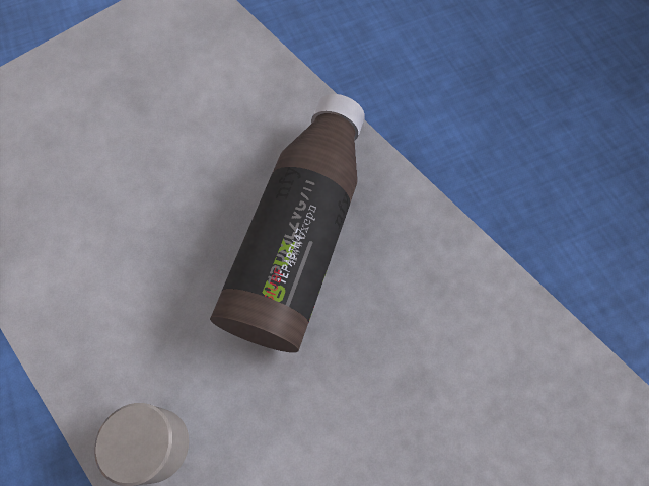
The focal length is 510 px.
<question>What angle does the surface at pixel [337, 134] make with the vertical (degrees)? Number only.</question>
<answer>61</answer>
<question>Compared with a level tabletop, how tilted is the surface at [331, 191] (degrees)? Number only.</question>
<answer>39</answer>
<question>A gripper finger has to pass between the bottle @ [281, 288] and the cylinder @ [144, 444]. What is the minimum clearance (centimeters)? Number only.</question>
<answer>5</answer>
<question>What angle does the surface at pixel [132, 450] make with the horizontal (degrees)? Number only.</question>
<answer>0</answer>
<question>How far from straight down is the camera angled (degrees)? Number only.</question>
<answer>23</answer>
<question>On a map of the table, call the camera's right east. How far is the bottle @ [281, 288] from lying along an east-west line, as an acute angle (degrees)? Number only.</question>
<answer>72</answer>
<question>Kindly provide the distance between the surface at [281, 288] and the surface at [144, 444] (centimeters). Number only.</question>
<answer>9</answer>
